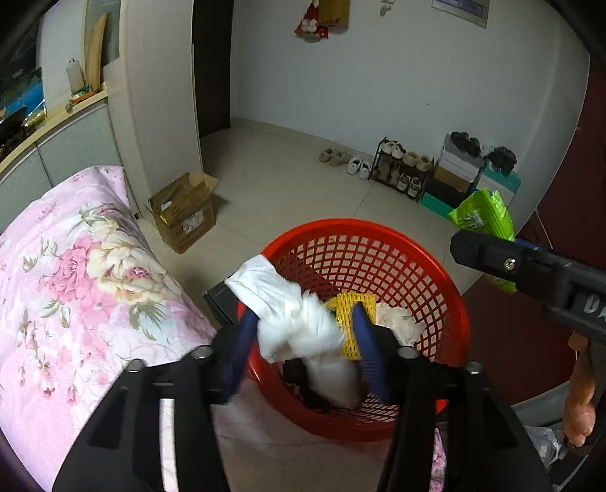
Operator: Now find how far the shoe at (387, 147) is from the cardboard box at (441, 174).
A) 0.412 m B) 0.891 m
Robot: A
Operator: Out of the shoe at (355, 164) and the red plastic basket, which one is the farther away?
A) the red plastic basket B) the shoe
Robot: B
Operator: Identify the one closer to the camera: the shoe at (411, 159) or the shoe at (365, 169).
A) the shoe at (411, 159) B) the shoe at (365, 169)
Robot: A
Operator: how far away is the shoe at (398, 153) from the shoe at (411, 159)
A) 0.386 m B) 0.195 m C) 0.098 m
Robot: C
